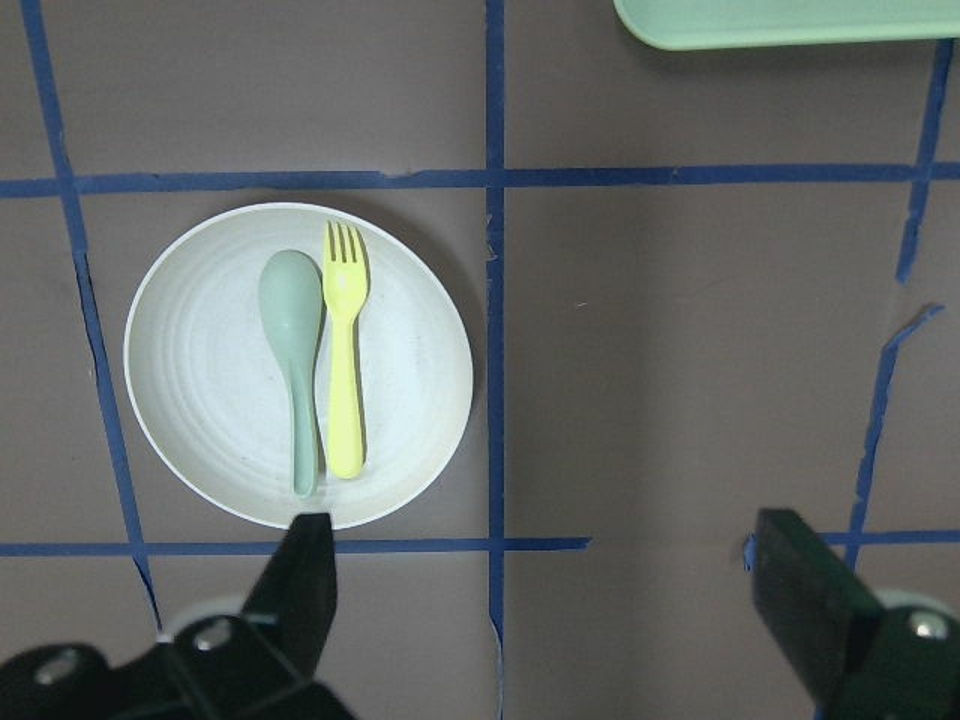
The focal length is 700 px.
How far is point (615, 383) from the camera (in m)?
0.432
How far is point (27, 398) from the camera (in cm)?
43.3
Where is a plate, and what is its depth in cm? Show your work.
Location: (204, 381)
Opposite edges: (125, 365), (471, 365)
Apparent size = 471 - 125 = 346 px
Physical size ≈ 19.7 cm
Distance = focal length * physical size / apparent size = 700 * 19.7 / 346 = 39.9 cm
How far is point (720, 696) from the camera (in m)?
0.509
